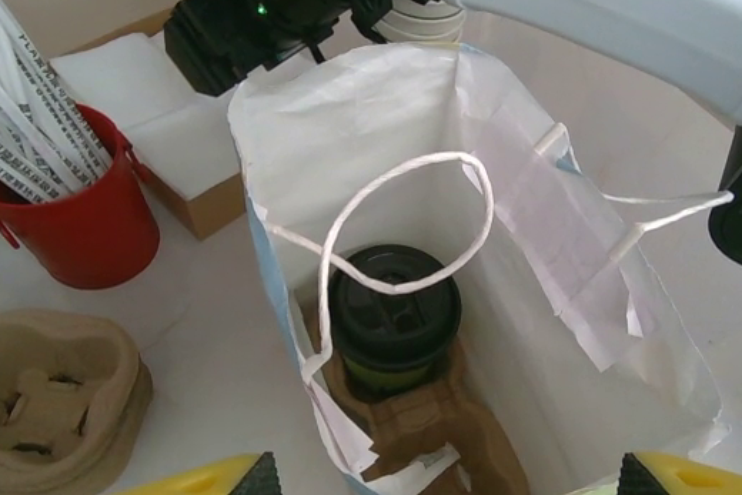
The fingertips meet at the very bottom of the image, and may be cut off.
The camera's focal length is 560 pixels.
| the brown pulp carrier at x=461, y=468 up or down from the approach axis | down |
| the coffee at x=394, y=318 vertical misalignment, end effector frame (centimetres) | 10.4 down |
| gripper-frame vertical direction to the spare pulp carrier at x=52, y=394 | down |
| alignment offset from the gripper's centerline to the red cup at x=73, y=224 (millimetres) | 257 to the left, 66 down |
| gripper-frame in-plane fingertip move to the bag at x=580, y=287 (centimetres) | 6.1 to the right, 4.4 down |
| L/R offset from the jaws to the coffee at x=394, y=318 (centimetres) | 3.0 to the left |
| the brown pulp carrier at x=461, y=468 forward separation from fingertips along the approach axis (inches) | 9.7 |
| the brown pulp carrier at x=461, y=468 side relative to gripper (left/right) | right |
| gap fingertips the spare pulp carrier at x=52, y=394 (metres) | 0.369 |
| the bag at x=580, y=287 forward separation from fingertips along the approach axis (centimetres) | 15.5 |
